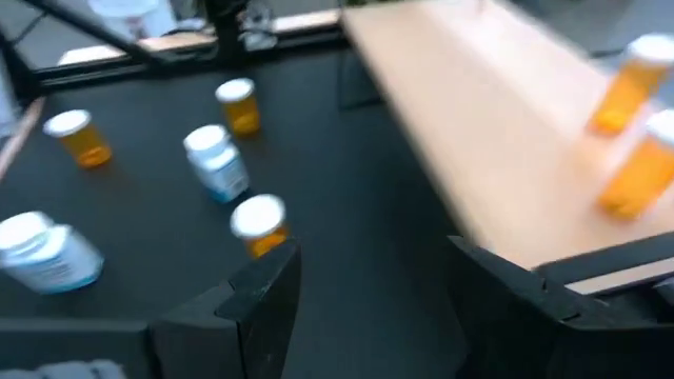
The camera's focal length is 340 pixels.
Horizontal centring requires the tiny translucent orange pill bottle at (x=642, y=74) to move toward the left.
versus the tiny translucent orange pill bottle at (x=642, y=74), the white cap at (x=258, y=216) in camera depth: farther
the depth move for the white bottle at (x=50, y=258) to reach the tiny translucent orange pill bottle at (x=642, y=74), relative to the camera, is closer
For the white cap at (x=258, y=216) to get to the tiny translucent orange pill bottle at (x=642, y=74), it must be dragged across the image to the right.
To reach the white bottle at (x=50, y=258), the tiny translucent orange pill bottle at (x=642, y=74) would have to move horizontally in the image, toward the left.
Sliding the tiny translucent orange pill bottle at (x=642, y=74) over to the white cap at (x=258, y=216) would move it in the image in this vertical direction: down.
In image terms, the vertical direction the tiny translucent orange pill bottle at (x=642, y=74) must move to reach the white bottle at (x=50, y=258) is down.
